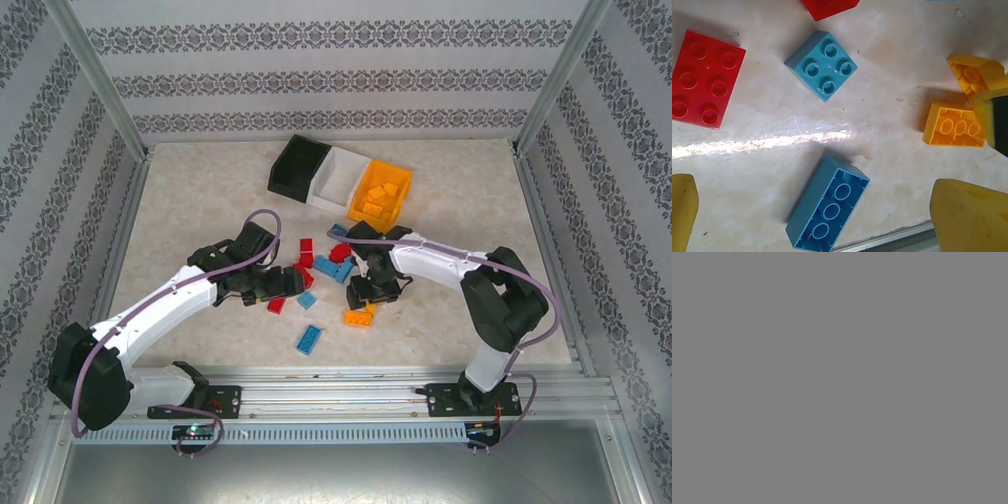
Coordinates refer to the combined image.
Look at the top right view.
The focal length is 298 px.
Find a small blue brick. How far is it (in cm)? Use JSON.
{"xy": [821, 65], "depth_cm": 18.1}
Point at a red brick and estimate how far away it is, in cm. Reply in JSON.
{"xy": [703, 80], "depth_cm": 15.5}
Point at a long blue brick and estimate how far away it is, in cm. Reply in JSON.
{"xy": [826, 204], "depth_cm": 20.4}
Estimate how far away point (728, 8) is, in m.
0.171
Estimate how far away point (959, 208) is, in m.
0.078
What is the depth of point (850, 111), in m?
0.220
